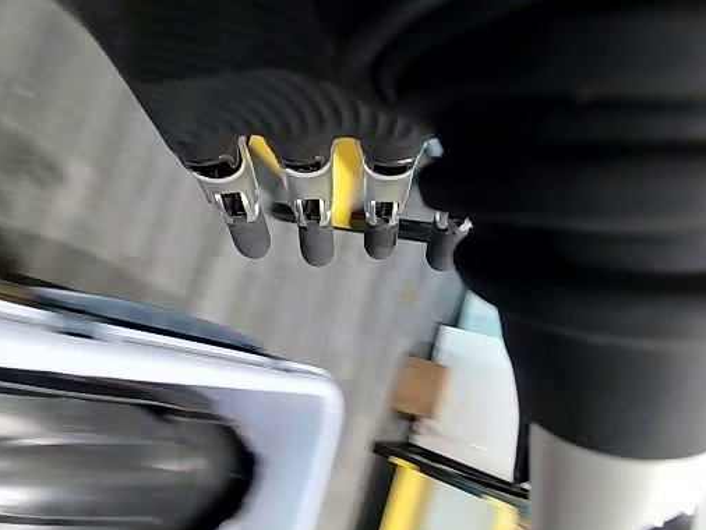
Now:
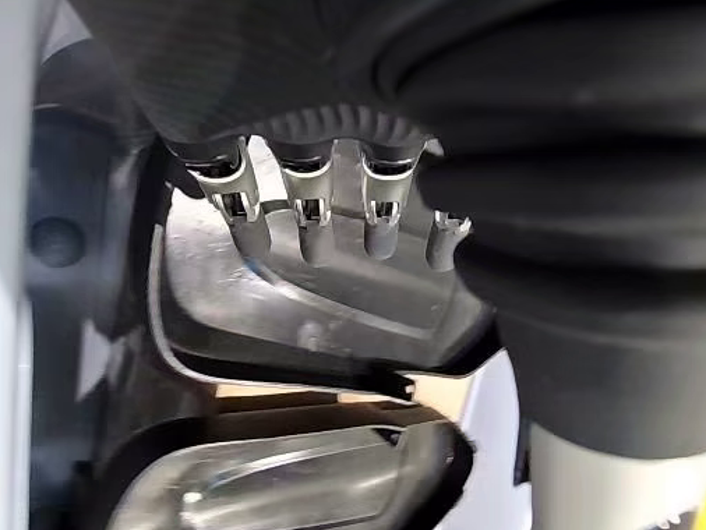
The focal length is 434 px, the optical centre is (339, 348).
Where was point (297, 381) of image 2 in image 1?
out of view
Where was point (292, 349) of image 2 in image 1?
out of view
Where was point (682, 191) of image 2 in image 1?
on the gripper
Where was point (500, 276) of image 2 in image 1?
on the gripper
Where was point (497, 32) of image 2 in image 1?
on the gripper
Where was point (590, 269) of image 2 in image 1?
on the gripper
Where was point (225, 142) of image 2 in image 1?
on the gripper
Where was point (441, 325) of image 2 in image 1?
[167, 506]
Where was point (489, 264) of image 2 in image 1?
on the gripper
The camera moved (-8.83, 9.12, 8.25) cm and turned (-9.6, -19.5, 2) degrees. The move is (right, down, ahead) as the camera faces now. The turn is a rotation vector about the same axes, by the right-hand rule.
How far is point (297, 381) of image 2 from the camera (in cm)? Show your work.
In image 1: out of view, so can't triangulate
Depth by eye ≈ 23.6 cm
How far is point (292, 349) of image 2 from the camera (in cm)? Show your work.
In image 1: out of view, so can't triangulate
Depth by eye ≈ 26.0 cm
